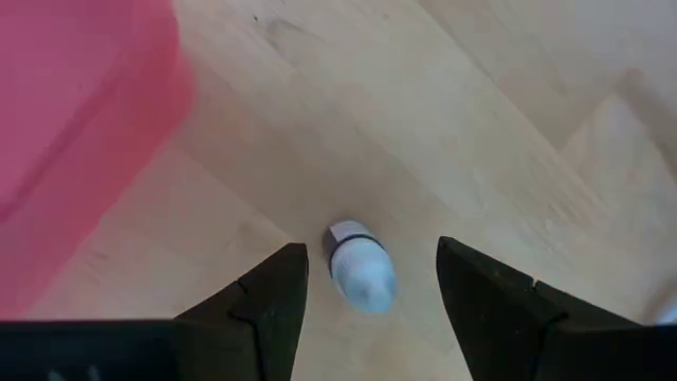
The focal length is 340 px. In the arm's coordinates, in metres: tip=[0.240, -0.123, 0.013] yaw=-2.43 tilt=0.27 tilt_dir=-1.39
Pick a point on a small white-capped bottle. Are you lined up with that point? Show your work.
Small white-capped bottle: at (360, 268)
Spot straight below the gripper: (372, 248)
Error right in the image ≈ -0.005 m
Error up in the image ≈ -0.005 m
Image right, in the arm's axes = (cos(yaw), sin(yaw)) = (cos(-2.43), sin(-2.43)) = (-0.757, -0.653)
Image up, in the arm's axes = (-sin(yaw), cos(yaw)) = (0.653, -0.757)
Move = error right * image right + error up * image up = -0.005 * (-0.757, -0.653) + (-0.005) * (0.653, -0.757) = (0.001, 0.007) m
Goal = tip + move = (0.240, -0.123) + (0.001, 0.007) = (0.241, -0.116) m
Distance to move = sqrt(0.001^2 + 0.007^2) = 0.007 m
Lined up (within 0.02 m)? 0.007 < 0.02, so yes
